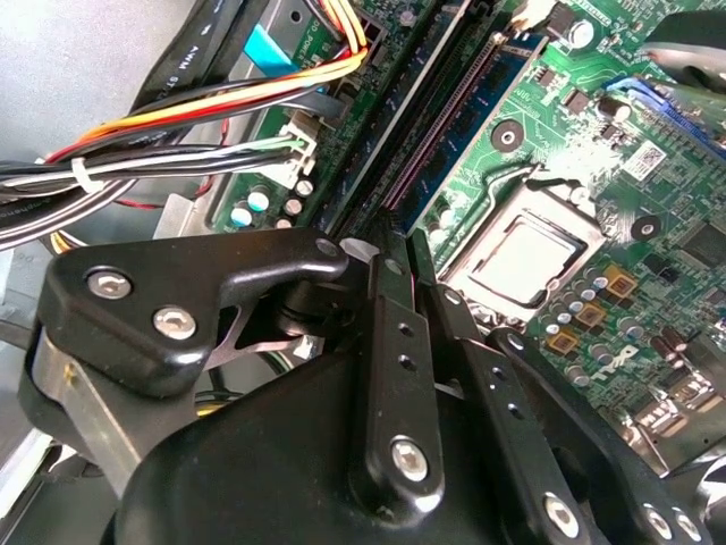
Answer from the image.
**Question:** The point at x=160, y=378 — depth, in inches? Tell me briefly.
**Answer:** The point at x=160, y=378 sits 2.7 in from the camera.

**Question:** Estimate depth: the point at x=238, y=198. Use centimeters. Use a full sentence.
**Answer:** In camera coordinates, the point at x=238, y=198 has a depth of 17.6 cm.

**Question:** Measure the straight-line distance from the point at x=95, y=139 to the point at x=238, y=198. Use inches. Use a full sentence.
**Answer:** A straight line from the point at x=95, y=139 to the point at x=238, y=198 would be 2.6 in long.

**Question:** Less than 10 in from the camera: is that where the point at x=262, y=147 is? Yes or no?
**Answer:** Yes

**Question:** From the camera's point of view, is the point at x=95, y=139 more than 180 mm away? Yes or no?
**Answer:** No

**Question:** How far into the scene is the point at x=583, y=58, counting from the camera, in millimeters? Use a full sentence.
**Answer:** The distance between the lens and the point at x=583, y=58 is 150 mm.

